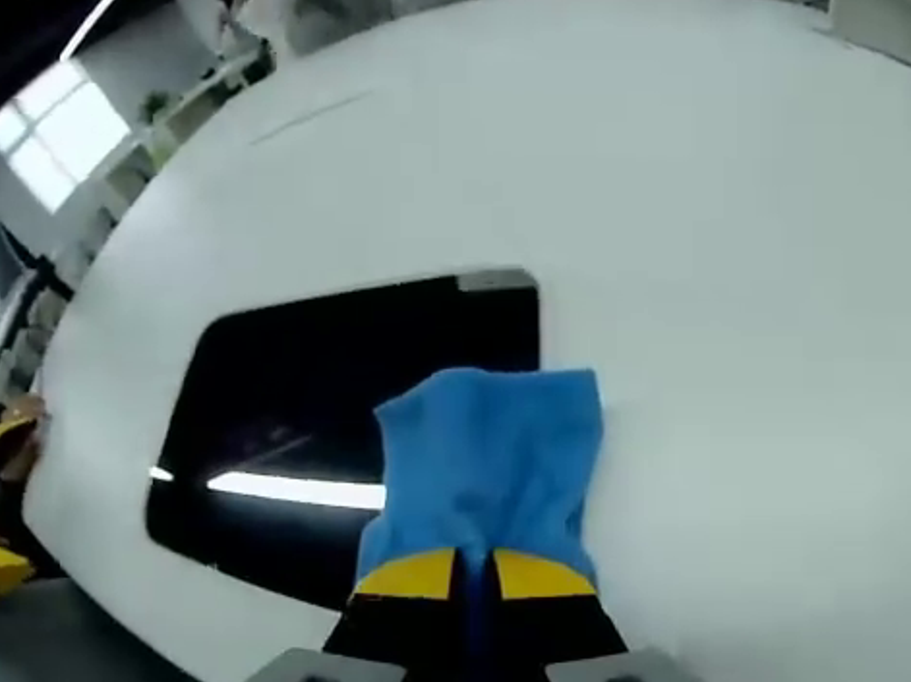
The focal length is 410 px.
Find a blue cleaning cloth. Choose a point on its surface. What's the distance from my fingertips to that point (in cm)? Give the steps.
Where the fingertips would meet: pixel (485, 534), depth ≈ 12.8 cm
Blue cleaning cloth: pixel (490, 453), depth ≈ 11.4 cm
Forward = object depth − fingertip depth = 11.4 − 12.8 = -1.4 cm
Right of the fingertips ≈ 0.0 cm
Down from the fingertips ≈ -3.1 cm
Straight-line distance = √(forward² + right² + down²) = √((-1.4)² + 0.0² + (-3.1)²) = 3.4 cm
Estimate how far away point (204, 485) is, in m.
0.19
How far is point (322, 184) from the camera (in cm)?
31.6
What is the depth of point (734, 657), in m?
0.09
